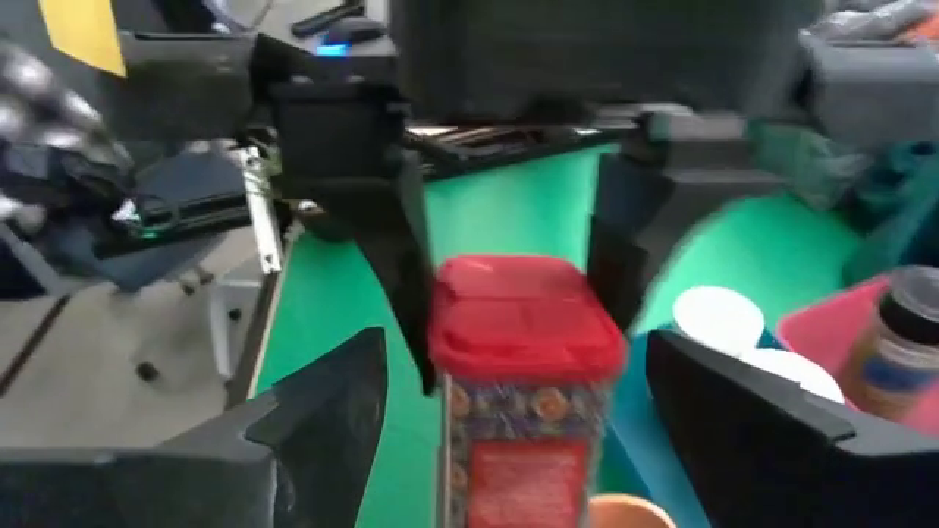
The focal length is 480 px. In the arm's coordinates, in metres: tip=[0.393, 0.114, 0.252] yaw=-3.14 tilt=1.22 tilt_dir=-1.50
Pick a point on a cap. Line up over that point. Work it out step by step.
Cap: at (521, 330)
Spot straight below the gripper: (520, 350)
Offset right in the picture ≈ 0.000 m
Offset up in the picture ≈ 0.007 m
Picture right, in the arm's axes = (cos(yaw), sin(yaw)) = (cos(-3.14), sin(-3.14)) = (-1.000, -0.002)
Picture up, in the arm's axes = (-sin(yaw), cos(yaw)) = (0.002, -1.000)
Move = offset right × picture right + offset up × picture up = 0.000 × (-1.000, -0.002) + 0.007 × (0.002, -1.000) = (0.000, -0.007) m
New position = tip + move = (0.393, 0.114) + (0.000, -0.007) = (0.393, 0.107) m
Length of the move = √(0.000² + (-0.007)²) = 0.007 m
Lined up before the move (within 0.02 m)? 0.007 < 0.02, so yes
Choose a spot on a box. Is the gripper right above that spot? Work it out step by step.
Box: at (517, 385)
Spot straight below the gripper: (520, 350)
Offset right in the picture ≈ -0.002 m
Offset up in the picture ≈ -0.006 m
Picture right, in the arm's axes = (cos(yaw), sin(yaw)) = (cos(-3.14), sin(-3.14)) = (-1.000, -0.002)
Picture up, in the arm's axes = (-sin(yaw), cos(yaw)) = (0.002, -1.000)
Move = offset right × picture right + offset up × picture up = -0.002 × (-1.000, -0.002) + (-0.006) × (0.002, -1.000) = (0.002, 0.006) m
New position = tip + move = (0.393, 0.114) + (0.002, 0.006) = (0.395, 0.120) m
Length of the move = √(0.002² + 0.006²) = 0.006 m
Lined up (within 0.02 m)? 0.006 < 0.02, so yes
